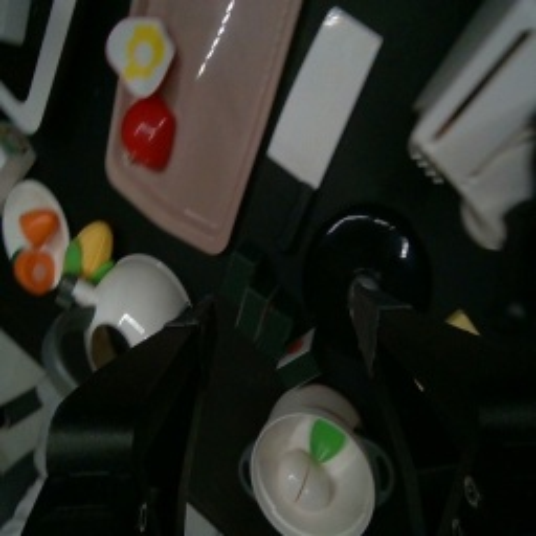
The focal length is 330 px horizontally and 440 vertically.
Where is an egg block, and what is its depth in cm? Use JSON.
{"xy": [143, 51], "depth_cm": 29.8}
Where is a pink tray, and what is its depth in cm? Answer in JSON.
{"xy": [210, 116], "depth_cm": 32.1}
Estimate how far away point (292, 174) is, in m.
0.309
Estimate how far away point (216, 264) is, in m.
0.349
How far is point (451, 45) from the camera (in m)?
0.255
